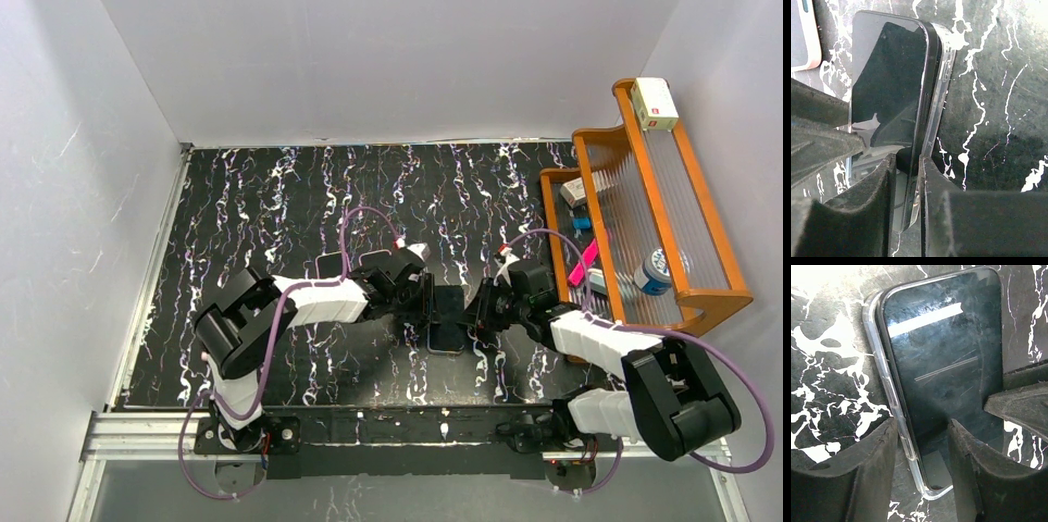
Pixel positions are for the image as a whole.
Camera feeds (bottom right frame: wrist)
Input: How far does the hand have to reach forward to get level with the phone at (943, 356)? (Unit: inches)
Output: 0.9in
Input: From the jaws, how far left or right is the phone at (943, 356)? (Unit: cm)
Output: Right 1.3cm
